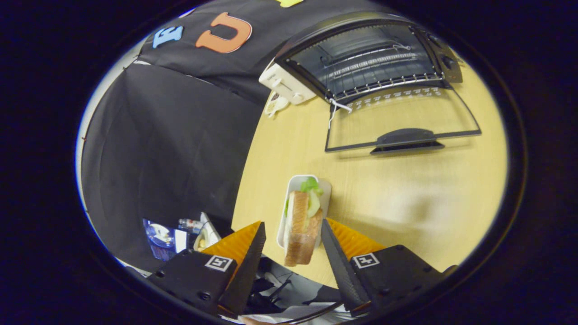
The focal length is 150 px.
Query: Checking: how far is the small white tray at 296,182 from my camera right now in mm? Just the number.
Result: 252
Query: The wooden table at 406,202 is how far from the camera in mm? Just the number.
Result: 146
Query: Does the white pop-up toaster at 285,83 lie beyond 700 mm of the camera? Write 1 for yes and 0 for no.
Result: 0
